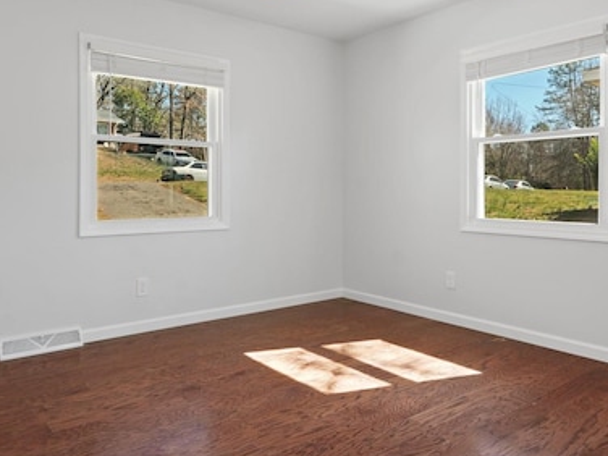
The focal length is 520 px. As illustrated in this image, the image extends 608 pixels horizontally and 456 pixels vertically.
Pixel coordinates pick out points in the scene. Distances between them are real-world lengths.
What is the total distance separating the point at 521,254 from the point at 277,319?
202cm

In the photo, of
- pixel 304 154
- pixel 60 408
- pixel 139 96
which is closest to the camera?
pixel 60 408

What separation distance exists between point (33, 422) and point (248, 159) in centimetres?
264

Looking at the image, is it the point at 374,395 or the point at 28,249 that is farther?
the point at 28,249

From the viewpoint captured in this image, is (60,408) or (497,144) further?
(497,144)

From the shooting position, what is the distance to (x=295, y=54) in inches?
191

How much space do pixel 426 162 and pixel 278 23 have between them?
1.81 metres

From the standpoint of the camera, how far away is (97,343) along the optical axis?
3853 millimetres

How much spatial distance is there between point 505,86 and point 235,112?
2.23 m

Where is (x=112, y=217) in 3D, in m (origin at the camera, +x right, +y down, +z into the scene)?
(-1.44, -0.09, 4.06)

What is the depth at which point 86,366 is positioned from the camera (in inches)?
134

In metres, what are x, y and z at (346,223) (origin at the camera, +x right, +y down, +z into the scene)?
(0.44, -0.05, 5.26)

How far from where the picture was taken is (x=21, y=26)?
3.50m

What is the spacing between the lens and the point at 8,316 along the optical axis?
3.59 meters

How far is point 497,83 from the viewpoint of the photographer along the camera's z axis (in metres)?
3.91

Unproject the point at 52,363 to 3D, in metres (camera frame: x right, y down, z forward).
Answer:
(-1.56, 0.83, 3.46)

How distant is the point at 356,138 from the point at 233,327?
2152 mm

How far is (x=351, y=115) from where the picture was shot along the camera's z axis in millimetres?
5136

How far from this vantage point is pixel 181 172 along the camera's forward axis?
437 centimetres

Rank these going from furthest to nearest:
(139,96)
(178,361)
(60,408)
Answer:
1. (139,96)
2. (178,361)
3. (60,408)

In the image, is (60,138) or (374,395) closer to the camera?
(374,395)

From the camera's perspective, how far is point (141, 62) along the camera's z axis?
402 cm

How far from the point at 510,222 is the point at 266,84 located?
2.41 metres
